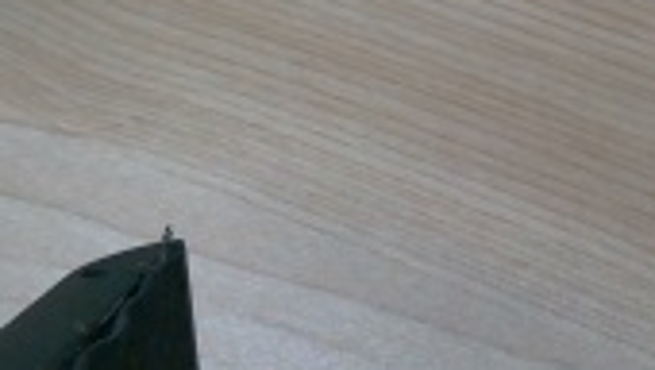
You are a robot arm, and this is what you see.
Let me know the depth of the spot at pixel (252, 206). Report lengths in centimetres. -> 14 centimeters
What distance separates the spot at pixel (167, 202) from the camera? Report lengths in centimetres. -> 14 centimeters
How far is the spot at pixel (614, 44) from where the picture was taken? Report lengths in centimetres. -> 14 centimeters
Between the spot at pixel (614, 44) and the spot at pixel (252, 206), how far is it? Report lengths in centimetres. -> 7 centimeters
how far away is the spot at pixel (556, 221) from the camera in this shot
Report lengths in centimetres. -> 13 centimeters
How far would I have to move to get from the spot at pixel (556, 221) to the spot at pixel (256, 13) in a straight line? Report lengths in centimetres. -> 7 centimeters
